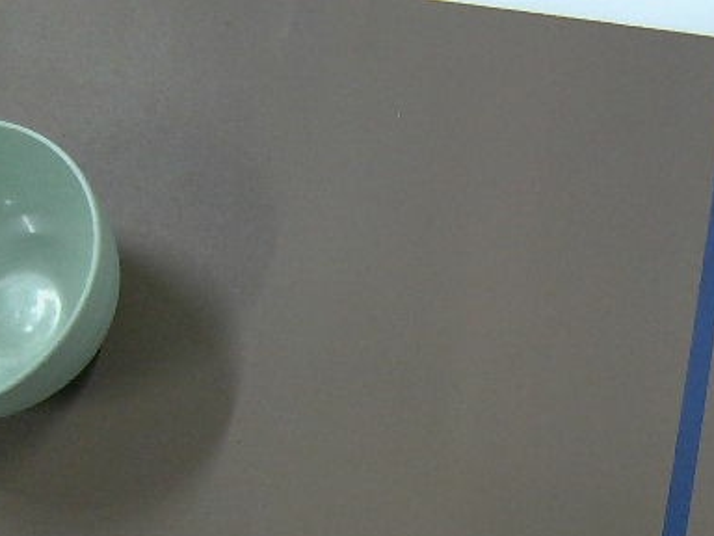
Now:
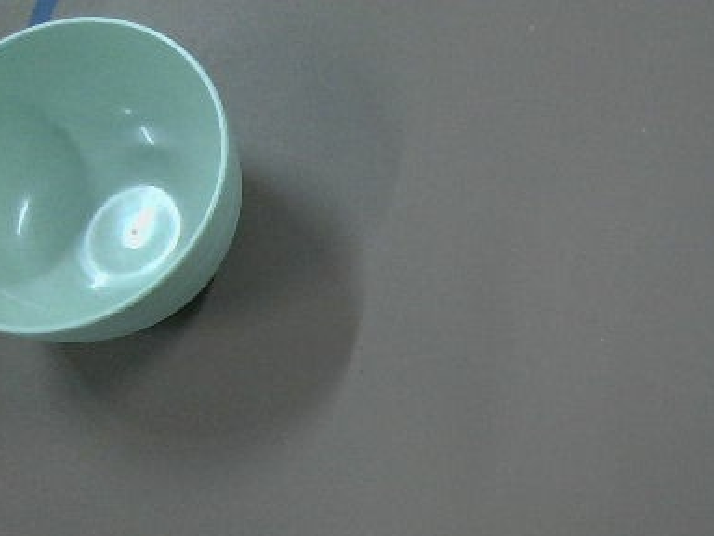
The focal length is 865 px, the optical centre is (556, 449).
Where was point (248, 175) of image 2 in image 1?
[128, 258]
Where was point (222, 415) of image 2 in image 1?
[104, 487]
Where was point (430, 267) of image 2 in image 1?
[302, 341]
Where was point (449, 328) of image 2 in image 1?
[320, 398]
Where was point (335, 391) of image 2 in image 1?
[213, 461]
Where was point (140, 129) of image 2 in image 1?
[21, 218]
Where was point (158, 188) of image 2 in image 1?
[40, 273]
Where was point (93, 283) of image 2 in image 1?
out of view
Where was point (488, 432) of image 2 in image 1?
[357, 496]
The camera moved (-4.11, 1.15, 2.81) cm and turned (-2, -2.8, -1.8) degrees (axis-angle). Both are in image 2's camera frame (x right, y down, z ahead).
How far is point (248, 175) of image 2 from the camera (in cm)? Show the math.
Same point in image 1: (128, 258)
Lens distortion: small
With the camera's turn undone = (128, 258) rotated by (2, 2.8, 1.8) degrees = (183, 218)
Parallax in x = 183 − 248 = -65 px
Pixels from centre = 183 − 556 = -373 px
Depth = (focal length × move right − pixels from centre × move ahead) ÷ parallax = (865 × (-4.11) − (-373) × 2.81) ÷ (-65) = (-3555.15 − (-1048.13)) ÷ (-65) = -2507.02 ÷ (-65) = 38.6 cm
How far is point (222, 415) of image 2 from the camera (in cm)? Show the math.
Same point in image 1: (104, 487)
Lens distortion: small
With the camera's turn undone = (104, 487) rotated by (2, 2.8, 1.8) degrees = (156, 443)
Parallax in x = 156 − 222 = -66 px
Pixels from centre = 156 − 556 = -400 px
Depth = (focal length × move right − pixels from centre × move ahead) ÷ parallax = (865 × (-4.11) − (-400) × 2.81) ÷ (-66) = (-3555.15 − (-1124)) ÷ (-66) = -2431.15 ÷ (-66) = 36.8 cm
